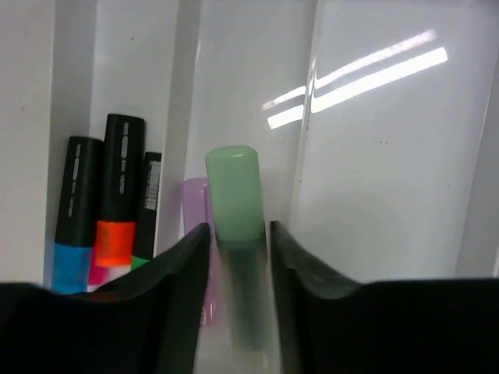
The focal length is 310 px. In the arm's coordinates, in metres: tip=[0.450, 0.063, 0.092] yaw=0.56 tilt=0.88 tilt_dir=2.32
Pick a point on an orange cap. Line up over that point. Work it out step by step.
Orange cap: at (115, 235)
Where the gripper would land: (240, 229)
Offset right in the image ≈ -0.099 m
Offset up in the image ≈ -0.012 m
Image right, in the arm's axes = (cos(yaw), sin(yaw)) = (cos(0.56), sin(0.56)) = (0.847, 0.531)
Image up, in the arm's axes = (-sin(yaw), cos(yaw)) = (-0.531, 0.847)
Move = offset right * image right + offset up * image up = -0.099 * (0.847, 0.531) + (-0.012) * (-0.531, 0.847) = (-0.077, -0.063) m
New position = tip + move = (0.450, 0.063) + (-0.077, -0.063) = (0.373, 0.000) m
Length of the move = sqrt((-0.077)^2 + (-0.063)^2) = 0.099 m
Lined up before moving (within 0.02 m)? 0.099 >= 0.02, so no
